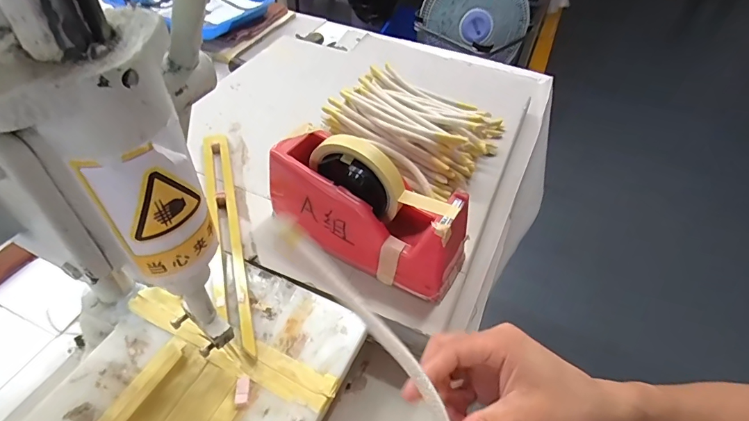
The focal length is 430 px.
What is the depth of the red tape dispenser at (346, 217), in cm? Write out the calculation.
Opposite edges: (269, 156), (464, 258)
Physical size: about 21.5 cm
Size in the image = sqrt((464 - 269)^2 + (258 - 156)^2) = 220 px
Distance from the camera = focal length * physical size / size in the image = 430 * 21.5 / 220 = 42.0 cm
